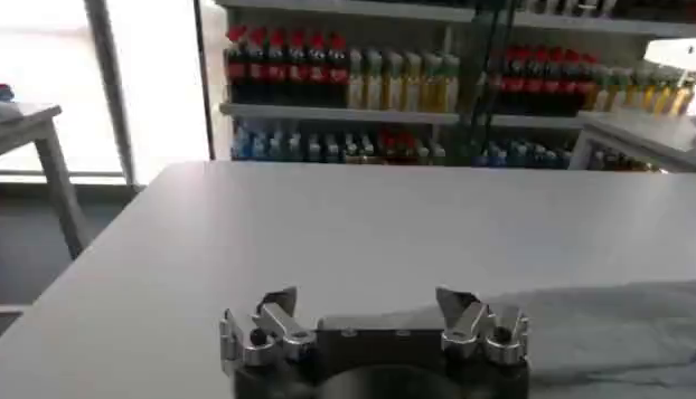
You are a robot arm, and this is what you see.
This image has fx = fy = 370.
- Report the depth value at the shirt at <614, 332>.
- 0.331 m
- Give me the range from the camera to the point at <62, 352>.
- 0.283 m
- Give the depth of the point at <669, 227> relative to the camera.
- 0.539 m
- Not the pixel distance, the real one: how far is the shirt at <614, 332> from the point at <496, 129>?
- 1.456 m
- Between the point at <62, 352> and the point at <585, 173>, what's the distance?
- 0.836 m
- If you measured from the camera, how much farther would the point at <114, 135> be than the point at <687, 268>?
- 1.472 m
